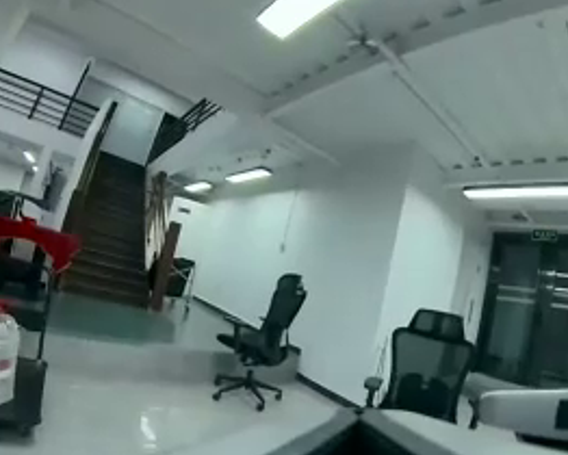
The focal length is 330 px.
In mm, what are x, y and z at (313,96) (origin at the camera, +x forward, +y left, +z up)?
(2638, -214, 1088)

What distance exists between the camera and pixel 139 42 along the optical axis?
2597 mm

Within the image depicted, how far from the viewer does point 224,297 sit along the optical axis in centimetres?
532.7

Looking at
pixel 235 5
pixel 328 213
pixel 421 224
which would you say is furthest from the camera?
pixel 328 213

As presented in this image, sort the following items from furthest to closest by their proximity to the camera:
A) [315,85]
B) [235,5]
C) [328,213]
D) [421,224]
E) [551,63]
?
[328,213], [421,224], [315,85], [235,5], [551,63]

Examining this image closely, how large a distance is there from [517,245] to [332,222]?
294.8 cm

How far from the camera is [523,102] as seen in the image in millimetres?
2033

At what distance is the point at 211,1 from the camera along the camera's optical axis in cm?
213.7

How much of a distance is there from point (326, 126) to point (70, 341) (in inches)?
122.71

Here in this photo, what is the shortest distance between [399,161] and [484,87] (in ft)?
4.201

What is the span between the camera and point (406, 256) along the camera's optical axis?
314.4cm

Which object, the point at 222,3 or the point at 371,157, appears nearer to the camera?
the point at 222,3

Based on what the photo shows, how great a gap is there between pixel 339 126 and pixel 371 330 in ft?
6.982

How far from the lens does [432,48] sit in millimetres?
1725

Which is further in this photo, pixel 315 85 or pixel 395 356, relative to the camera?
pixel 315 85

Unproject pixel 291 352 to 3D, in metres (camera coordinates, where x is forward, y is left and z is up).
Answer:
(3.555, -0.052, -1.397)

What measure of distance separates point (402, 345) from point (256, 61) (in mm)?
2518

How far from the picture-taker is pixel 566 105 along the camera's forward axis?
1825 mm

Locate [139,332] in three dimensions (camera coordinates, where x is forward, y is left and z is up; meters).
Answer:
(3.204, 1.477, -1.026)

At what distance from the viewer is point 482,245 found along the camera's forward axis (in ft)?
14.226

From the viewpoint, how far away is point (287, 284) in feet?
9.188

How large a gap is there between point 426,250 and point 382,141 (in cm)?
129.4

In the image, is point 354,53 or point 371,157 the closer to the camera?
point 354,53
